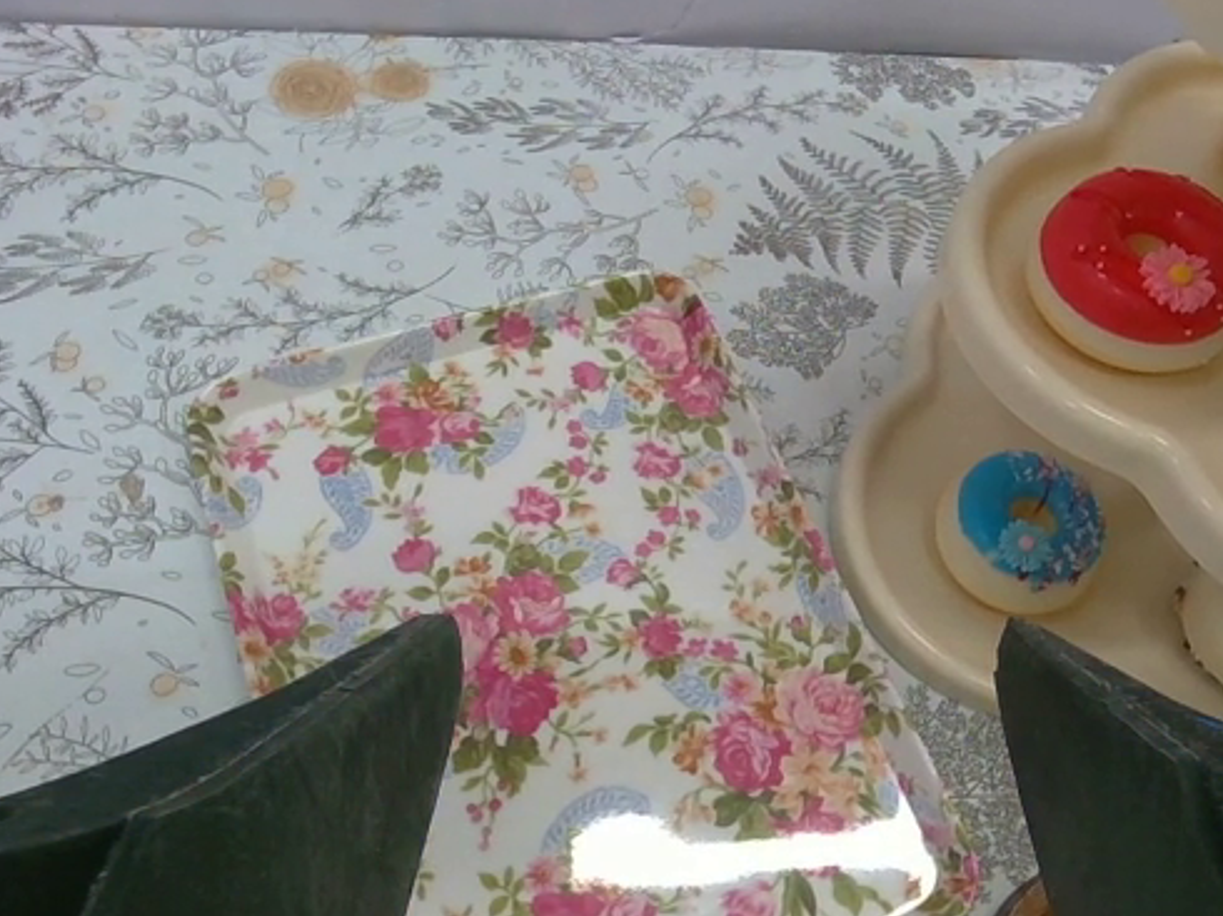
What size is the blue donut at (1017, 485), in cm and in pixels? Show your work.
True size ≈ 6.1 cm
Opposite edges: (978, 464), (1087, 573)
Apparent size = √((1087 − 978)² + (573 − 464)²) = 154 px
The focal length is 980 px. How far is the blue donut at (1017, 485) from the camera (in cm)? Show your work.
Depth = focal length × true size ÷ apparent size = 980 × 6.1 ÷ 154 = 38.8 cm
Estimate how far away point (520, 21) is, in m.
0.501
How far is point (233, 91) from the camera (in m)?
0.464
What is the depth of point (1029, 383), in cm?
28.4
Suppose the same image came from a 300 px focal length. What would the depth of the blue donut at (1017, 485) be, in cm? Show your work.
Depth = focal length × true size ÷ apparent size = 300 × 6.1 ÷ 154 = 11.9 cm
